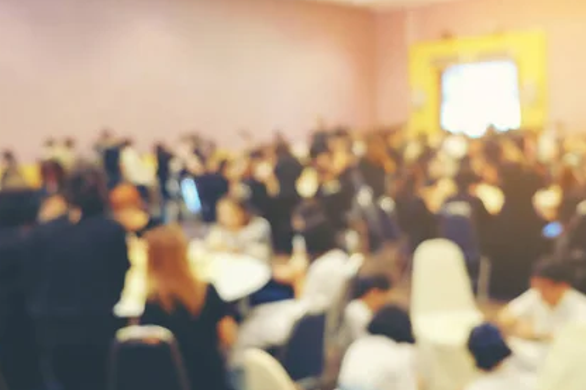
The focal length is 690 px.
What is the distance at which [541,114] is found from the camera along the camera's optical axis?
494 inches

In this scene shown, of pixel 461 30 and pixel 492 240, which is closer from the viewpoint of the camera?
pixel 492 240

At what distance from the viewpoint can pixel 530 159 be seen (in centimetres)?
814

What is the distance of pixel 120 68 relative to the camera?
10.9 m

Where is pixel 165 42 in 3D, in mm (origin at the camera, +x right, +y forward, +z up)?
(-2136, 11462, 2550)

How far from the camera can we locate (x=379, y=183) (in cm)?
754

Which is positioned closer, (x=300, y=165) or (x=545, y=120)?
(x=300, y=165)

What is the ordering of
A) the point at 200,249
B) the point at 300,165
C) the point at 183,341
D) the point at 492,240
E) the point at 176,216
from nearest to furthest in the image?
1. the point at 183,341
2. the point at 200,249
3. the point at 492,240
4. the point at 300,165
5. the point at 176,216

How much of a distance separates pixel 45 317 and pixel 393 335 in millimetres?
1417

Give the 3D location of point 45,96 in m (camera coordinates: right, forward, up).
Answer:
(-3.64, 10.11, 1.45)

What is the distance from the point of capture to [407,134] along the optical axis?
1458 centimetres

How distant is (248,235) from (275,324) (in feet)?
5.21

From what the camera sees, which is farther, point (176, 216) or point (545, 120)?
point (545, 120)

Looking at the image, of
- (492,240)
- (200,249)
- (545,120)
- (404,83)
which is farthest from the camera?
(404,83)

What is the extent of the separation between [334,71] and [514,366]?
12128 mm

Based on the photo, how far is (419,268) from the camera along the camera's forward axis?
154 inches

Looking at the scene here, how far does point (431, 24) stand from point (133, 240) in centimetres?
1109

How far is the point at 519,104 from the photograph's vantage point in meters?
12.9

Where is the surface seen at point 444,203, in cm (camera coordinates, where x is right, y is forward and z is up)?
(127, 574, -7)

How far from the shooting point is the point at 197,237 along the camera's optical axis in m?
8.57

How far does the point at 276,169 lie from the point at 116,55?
5256 mm

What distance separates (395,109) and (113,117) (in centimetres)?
663

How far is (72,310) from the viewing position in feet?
9.24
